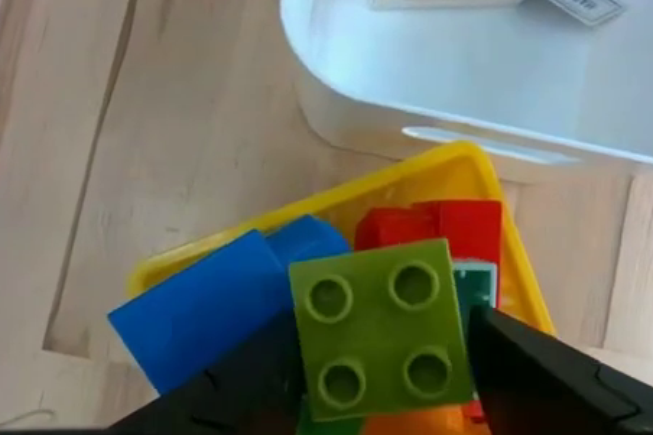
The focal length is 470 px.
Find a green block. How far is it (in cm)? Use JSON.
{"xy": [374, 296], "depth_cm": 8.7}
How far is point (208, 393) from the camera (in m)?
0.066
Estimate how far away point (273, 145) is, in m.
0.192
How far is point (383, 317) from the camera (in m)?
0.087
